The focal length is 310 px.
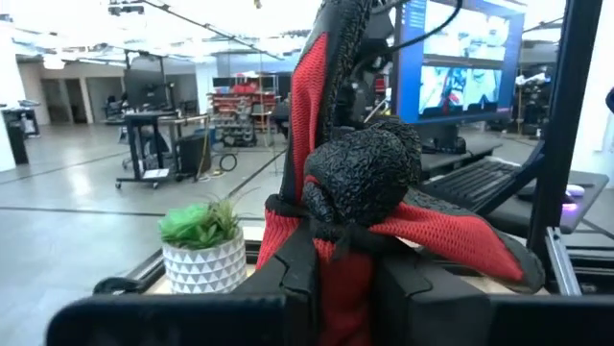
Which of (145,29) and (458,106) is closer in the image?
(458,106)

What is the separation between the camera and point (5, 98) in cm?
472.1

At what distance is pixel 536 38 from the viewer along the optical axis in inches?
168.36

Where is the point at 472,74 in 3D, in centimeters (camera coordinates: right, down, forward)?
(54.5, -33.9, 103.2)

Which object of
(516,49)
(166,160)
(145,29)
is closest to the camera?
(516,49)

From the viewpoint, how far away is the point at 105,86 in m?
5.397

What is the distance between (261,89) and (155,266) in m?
5.224

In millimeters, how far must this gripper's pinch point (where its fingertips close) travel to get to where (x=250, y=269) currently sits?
559

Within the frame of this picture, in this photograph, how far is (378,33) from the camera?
0.380 meters

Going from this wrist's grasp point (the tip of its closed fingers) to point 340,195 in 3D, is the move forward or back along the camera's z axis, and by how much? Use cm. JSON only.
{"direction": "back", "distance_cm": 2.4}

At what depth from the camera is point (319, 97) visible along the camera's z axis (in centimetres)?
9.9

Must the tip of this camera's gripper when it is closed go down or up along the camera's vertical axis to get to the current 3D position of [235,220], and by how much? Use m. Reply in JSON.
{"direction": "down", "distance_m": 0.057}

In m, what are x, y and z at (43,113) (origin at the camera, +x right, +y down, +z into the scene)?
(-4.577, -1.065, 5.282)

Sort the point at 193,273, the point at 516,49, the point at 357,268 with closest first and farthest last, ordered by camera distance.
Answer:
the point at 357,268
the point at 193,273
the point at 516,49

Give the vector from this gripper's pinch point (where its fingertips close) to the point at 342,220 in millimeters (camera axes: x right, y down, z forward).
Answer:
(-1, -7, -23)

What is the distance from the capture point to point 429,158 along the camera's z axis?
0.953 m

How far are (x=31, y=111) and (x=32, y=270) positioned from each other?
4372mm

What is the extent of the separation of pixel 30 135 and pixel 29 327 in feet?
16.704

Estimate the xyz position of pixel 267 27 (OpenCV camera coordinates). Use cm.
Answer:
(-72.0, -251.0, 523.5)

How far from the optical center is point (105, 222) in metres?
2.989

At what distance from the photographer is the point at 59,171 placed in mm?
4681

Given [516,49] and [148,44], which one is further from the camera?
[148,44]

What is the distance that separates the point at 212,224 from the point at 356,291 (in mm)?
454

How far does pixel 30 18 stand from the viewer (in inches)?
189.75

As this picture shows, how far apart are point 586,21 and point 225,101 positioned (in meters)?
5.499

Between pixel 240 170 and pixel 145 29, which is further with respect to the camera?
pixel 145 29
